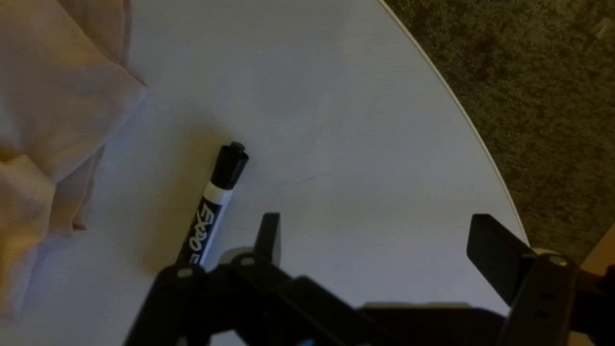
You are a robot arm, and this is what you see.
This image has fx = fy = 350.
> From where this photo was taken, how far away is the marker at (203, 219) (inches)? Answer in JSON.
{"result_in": 9.4}
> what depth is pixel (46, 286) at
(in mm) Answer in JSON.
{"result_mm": 257}
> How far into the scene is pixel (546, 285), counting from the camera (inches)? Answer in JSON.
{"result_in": 3.7}
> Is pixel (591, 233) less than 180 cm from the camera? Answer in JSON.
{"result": true}
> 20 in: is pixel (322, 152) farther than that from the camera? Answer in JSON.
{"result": false}
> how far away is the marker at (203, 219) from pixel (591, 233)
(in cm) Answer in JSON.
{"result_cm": 156.1}
